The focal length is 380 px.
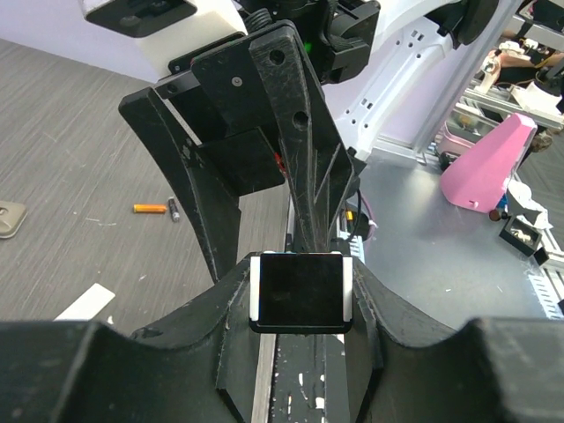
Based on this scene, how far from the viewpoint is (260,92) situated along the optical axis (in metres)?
0.209

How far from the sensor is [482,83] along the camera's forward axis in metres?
1.196

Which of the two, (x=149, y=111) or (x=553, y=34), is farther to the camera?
(x=553, y=34)

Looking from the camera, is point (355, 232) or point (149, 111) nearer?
point (149, 111)

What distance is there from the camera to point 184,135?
0.224 m

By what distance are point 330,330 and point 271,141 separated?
0.151m

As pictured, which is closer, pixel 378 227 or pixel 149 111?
pixel 149 111

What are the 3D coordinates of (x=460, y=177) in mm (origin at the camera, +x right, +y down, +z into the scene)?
(367, -70, 758)

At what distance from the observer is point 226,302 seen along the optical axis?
93 mm

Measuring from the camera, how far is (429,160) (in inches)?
34.29

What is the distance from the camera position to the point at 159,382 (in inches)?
2.06

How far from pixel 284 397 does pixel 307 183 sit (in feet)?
1.052

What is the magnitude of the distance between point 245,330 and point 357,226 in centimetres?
54.8

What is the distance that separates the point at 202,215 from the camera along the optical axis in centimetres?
22.1

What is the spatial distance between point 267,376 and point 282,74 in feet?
1.188

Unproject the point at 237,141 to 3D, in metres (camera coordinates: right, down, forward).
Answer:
(-0.027, -0.042, 0.233)

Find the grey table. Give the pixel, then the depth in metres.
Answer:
(39, 132), 0.612 metres

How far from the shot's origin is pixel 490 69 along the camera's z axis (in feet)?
3.792
